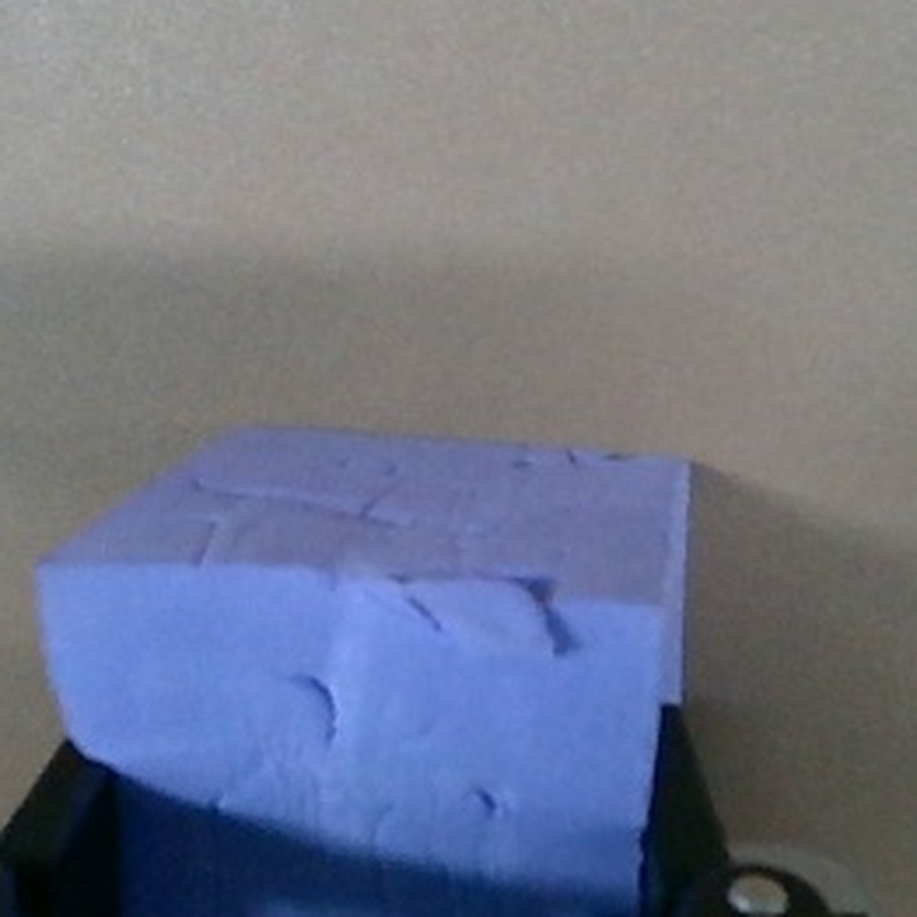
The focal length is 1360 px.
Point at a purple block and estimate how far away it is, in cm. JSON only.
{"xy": [369, 666], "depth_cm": 12.6}
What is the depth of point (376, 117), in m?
0.180
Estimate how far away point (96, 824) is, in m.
0.134
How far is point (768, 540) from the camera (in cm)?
17.6
